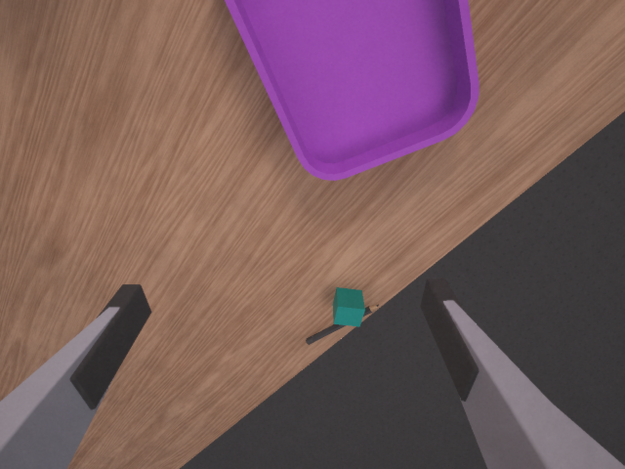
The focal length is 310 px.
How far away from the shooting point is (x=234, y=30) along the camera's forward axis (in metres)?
0.183

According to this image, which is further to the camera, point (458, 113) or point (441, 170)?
point (441, 170)

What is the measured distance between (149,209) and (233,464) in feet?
7.809

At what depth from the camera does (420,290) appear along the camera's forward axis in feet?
3.872

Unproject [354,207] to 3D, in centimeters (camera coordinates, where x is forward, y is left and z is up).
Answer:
(24.4, -3.4, 2.1)

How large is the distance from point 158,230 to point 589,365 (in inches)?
74.76

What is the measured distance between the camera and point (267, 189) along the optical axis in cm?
23.7

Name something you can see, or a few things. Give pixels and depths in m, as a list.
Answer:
- pencil [335, 327]: 0.309 m
- tray [362, 75]: 0.192 m
- block [348, 307]: 0.268 m

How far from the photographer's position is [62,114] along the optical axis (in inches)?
8.32

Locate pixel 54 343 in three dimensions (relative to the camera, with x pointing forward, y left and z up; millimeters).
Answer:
(343, 290, -122)

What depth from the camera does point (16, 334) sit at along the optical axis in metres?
0.336

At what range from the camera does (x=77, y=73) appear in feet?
0.648

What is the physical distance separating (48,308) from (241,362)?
20.6cm

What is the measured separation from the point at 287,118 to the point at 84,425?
16.8 centimetres

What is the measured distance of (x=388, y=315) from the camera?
4.115 ft

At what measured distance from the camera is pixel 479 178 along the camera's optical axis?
0.750ft

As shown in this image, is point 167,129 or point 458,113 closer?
point 458,113

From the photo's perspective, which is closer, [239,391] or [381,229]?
[381,229]
